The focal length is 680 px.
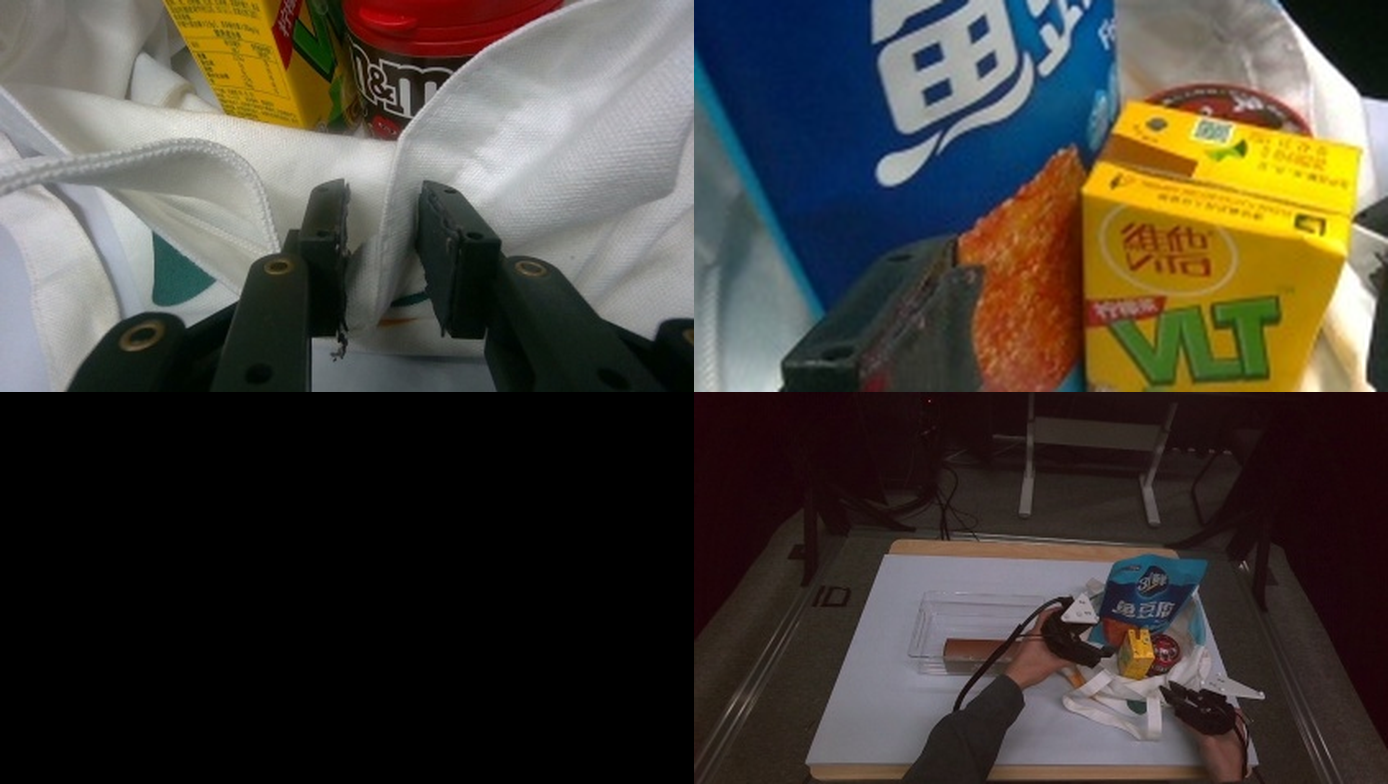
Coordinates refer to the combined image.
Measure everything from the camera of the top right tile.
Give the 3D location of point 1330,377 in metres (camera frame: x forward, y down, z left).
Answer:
(0.200, 0.057, -0.091)

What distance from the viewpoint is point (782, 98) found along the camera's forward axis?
0.364 feet

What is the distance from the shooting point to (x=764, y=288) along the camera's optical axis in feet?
0.484

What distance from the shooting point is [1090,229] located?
16.7 centimetres

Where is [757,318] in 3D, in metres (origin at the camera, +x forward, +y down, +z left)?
(0.145, 0.026, 0.059)

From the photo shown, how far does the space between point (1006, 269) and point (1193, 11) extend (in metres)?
0.142

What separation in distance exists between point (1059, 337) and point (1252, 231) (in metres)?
0.078

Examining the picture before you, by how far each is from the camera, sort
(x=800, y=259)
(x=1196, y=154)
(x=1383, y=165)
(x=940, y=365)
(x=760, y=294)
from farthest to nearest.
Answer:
(x=1383, y=165) > (x=1196, y=154) > (x=760, y=294) > (x=800, y=259) > (x=940, y=365)

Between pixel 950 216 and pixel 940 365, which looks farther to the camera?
pixel 950 216

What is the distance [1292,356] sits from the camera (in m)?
0.169

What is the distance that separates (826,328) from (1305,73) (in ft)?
0.716

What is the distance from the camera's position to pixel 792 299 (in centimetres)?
15.0

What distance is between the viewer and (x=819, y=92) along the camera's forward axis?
11.7 centimetres

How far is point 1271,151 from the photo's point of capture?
0.546ft

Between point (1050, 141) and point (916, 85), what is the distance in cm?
4.7

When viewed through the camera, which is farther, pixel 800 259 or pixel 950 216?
pixel 950 216

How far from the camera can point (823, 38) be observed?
4.49 inches

